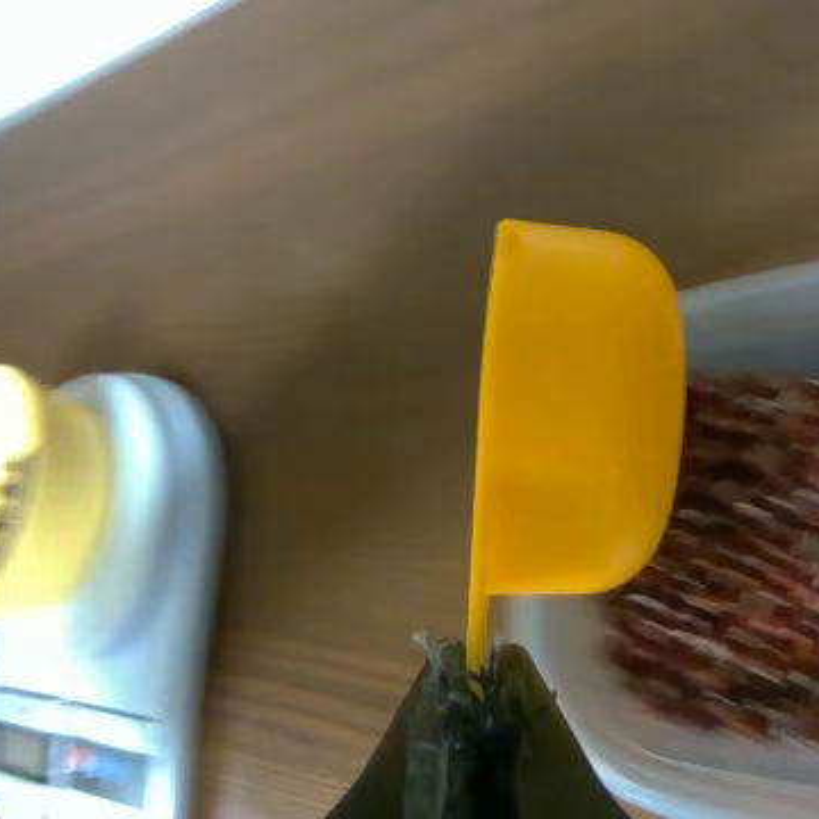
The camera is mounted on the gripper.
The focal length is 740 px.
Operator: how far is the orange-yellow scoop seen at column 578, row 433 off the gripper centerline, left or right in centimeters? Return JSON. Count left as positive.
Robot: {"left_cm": -1.2}
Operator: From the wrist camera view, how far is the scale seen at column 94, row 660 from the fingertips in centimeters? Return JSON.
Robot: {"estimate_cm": 31.5}
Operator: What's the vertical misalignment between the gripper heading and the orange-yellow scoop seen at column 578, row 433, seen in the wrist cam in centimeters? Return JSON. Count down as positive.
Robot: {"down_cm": -2.6}
